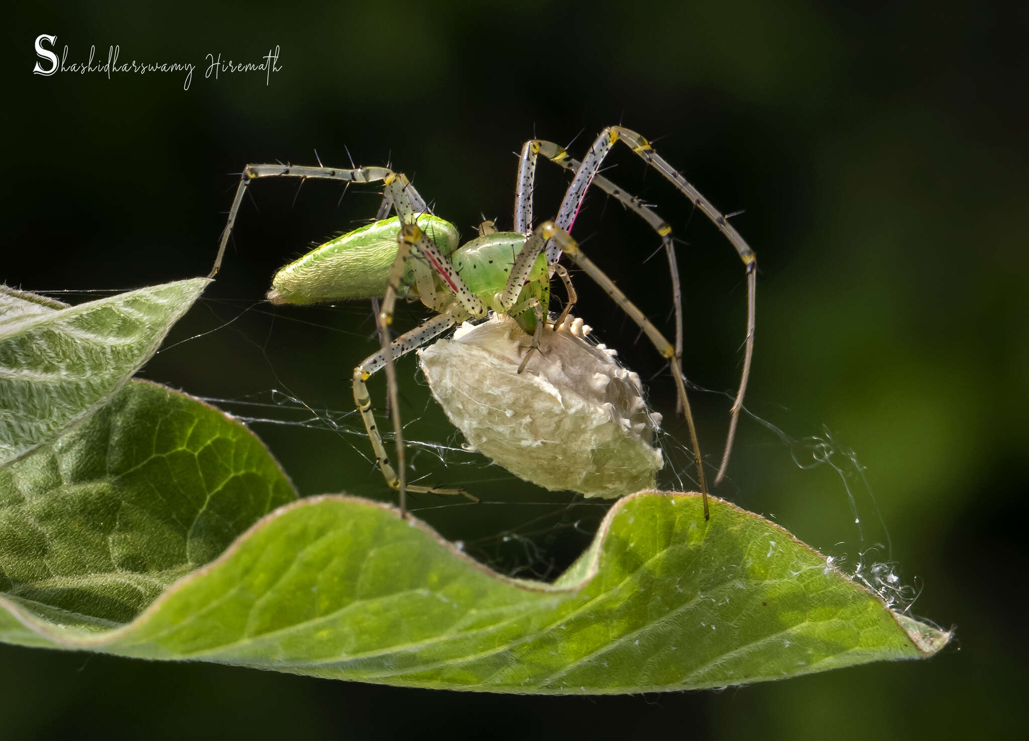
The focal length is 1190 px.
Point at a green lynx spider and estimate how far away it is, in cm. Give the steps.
Pixel: (486, 271)
Endpoints: (214, 267), (753, 275)
Size in the image = sqrt((753 - 214)^2 + (275 - 267)^2) = 539 px
Actual size: about 2.9 cm
Depth = focal length * actual size / size in the image = 1190 * 2.9 / 539 = 6.4 cm
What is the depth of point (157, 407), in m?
0.045
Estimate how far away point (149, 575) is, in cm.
4.4
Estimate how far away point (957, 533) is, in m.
0.086
